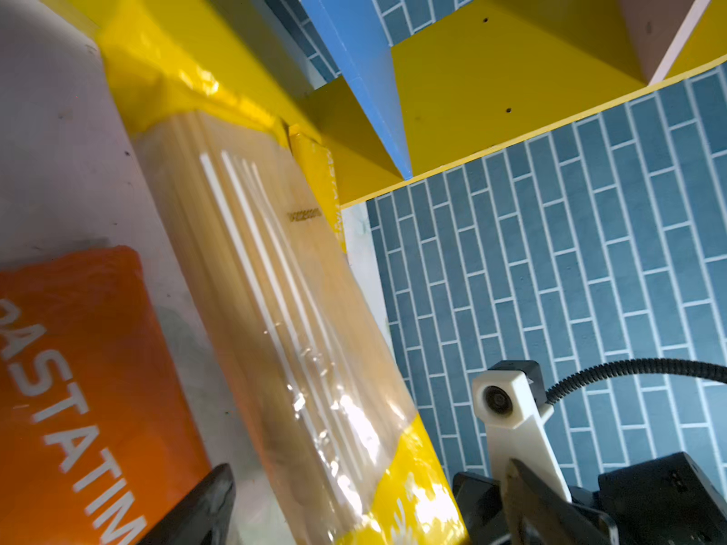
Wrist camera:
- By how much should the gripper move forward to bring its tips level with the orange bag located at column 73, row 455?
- Approximately 0.9 inches.
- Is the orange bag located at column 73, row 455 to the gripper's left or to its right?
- Left.
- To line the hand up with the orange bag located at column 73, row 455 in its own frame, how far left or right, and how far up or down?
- 4.6 inches left / 0.8 inches down.
